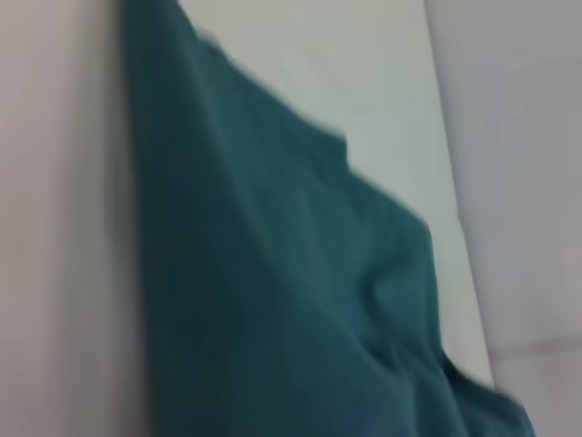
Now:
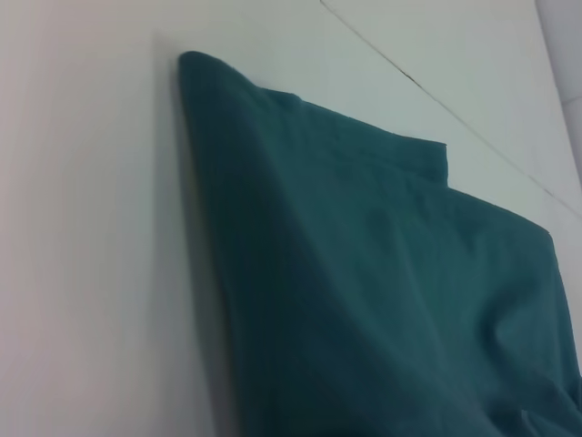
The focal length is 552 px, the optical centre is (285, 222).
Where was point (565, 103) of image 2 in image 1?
[448, 123]
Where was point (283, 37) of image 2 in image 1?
[225, 31]
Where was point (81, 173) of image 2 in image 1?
[67, 119]
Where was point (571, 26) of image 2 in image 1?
[458, 57]
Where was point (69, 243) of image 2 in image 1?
[57, 175]
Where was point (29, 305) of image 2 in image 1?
[27, 219]
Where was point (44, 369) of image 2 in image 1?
[38, 271]
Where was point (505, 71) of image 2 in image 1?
[401, 88]
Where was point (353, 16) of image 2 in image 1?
[281, 21]
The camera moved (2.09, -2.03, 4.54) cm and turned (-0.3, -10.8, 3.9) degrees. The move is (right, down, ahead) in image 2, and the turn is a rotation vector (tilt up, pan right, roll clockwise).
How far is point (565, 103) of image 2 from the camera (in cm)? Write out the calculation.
In image 1: (448, 123)
Lens distortion: small
With the camera's turn undone = (448, 123) rotated by (0.3, 10.8, -3.9) degrees = (561, 97)
Disparity in y = 97 - 103 = -6 px, too small to triangulate
Depth ≈ 79.7 cm
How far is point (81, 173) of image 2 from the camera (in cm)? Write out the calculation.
In image 1: (67, 119)
Lens distortion: small
With the camera's turn undone = (67, 119) rotated by (0.3, 10.8, -3.9) degrees = (174, 133)
Disparity in x = 174 - 81 = 93 px
Pixels from centre = 174 - 285 = -111 px
Depth = (focal length * move right - pixels from centre * move ahead) / disparity = (552 * 2.09 - (-111) * 4.54) / 93 = (1153.68 - (-503.94)) / 93 = 1657.62 / 93 = 17.8 cm
